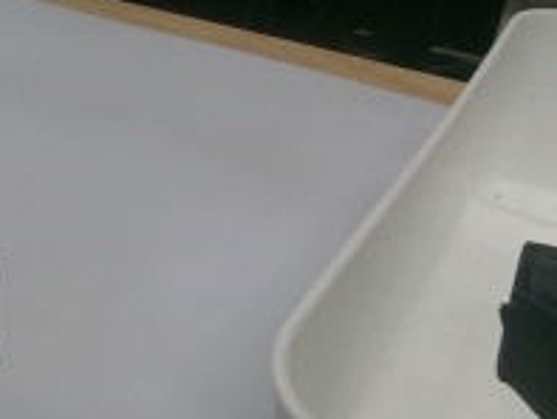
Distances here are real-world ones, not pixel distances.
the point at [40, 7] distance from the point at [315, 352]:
55 centimeters
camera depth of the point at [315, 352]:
14 centimeters
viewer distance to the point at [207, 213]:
32 centimeters
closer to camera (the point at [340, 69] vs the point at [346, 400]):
the point at [346, 400]
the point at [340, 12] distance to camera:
217 centimeters
